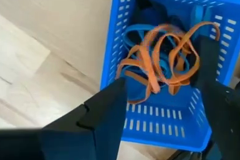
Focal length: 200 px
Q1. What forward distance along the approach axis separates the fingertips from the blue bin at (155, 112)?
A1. about 11 cm

